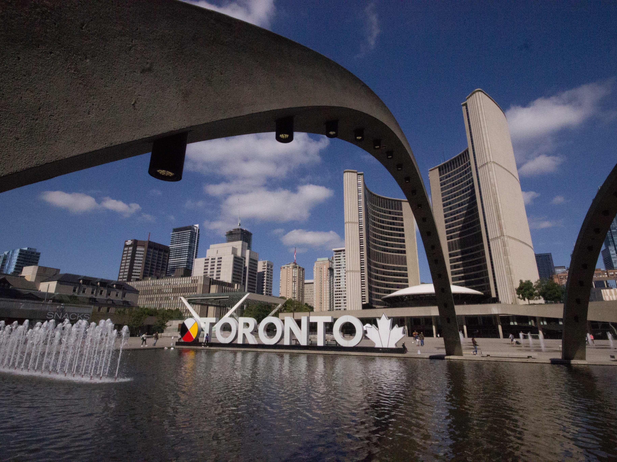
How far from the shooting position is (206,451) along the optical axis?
6.81 meters

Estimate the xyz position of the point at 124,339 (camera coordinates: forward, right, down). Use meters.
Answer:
(48.96, -27.31, 16.04)

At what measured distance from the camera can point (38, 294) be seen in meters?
65.0

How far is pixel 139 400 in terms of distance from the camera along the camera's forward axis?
37.5ft

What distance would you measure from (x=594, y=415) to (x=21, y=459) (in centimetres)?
1372

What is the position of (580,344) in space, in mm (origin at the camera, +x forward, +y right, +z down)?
(19782, 16114, 6746)

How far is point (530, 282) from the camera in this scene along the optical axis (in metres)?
73.9

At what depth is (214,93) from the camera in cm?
321

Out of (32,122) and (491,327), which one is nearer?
(32,122)

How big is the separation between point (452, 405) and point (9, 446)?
11474 millimetres

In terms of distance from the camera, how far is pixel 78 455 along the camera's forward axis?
260 inches

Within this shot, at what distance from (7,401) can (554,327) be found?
70060 mm

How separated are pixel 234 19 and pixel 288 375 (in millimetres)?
16635

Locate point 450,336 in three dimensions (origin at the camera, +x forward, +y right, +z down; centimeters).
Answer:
(2323, 992, 739)

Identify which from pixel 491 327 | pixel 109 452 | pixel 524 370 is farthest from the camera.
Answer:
pixel 491 327

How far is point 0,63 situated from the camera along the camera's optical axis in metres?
2.18

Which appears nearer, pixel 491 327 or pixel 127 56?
pixel 127 56

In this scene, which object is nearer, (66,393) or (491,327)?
(66,393)

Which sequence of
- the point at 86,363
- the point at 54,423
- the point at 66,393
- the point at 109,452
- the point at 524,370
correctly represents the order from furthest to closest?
the point at 86,363, the point at 524,370, the point at 66,393, the point at 54,423, the point at 109,452

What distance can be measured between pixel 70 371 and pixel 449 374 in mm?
21381

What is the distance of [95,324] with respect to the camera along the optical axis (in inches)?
1729

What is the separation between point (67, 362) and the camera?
881 inches

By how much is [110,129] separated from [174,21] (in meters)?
1.23
